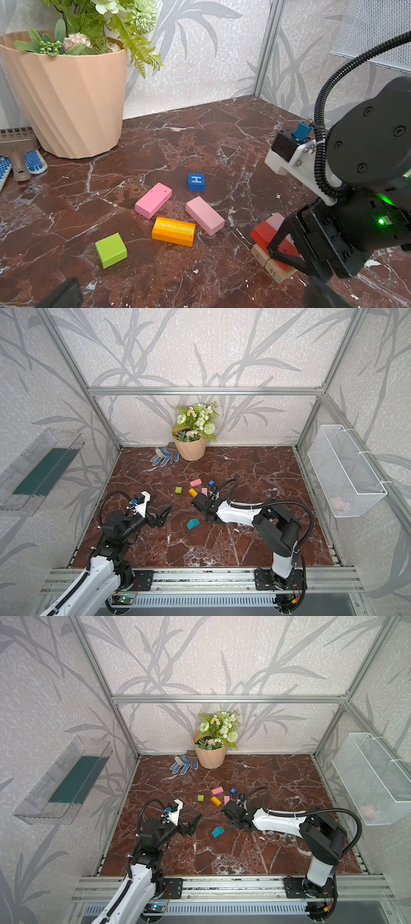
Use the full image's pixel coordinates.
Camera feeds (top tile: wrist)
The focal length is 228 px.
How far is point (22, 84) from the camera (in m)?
0.349
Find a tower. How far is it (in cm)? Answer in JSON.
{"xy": [263, 232], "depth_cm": 31.6}
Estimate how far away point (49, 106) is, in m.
0.361
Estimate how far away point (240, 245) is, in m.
0.329
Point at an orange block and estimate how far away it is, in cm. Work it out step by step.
Pixel: (174, 231)
Edges: (152, 227), (194, 235)
Apparent size = √((194 - 152)² + (235 - 227)²) = 43 px
True size ≈ 5.9 cm
Depth = focal length · true size / apparent size = 228 · 5.9 / 43 = 31.3 cm
